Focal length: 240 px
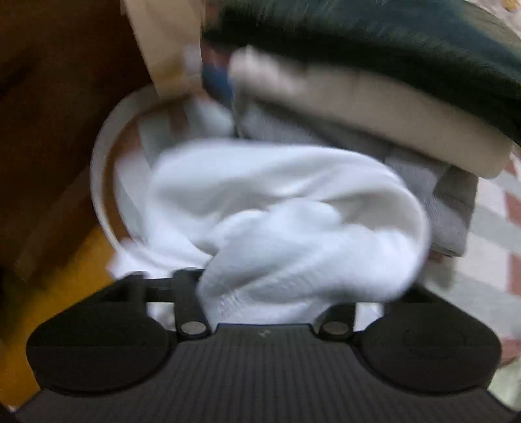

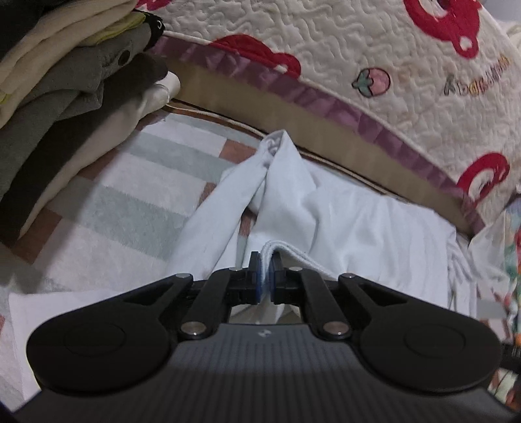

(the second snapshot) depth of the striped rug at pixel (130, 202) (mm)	249
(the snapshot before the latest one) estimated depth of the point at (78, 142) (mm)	233
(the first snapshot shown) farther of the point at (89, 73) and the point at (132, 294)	point at (89, 73)
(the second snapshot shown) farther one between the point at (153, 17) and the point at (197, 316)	point at (153, 17)
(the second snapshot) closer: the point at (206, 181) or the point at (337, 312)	point at (337, 312)
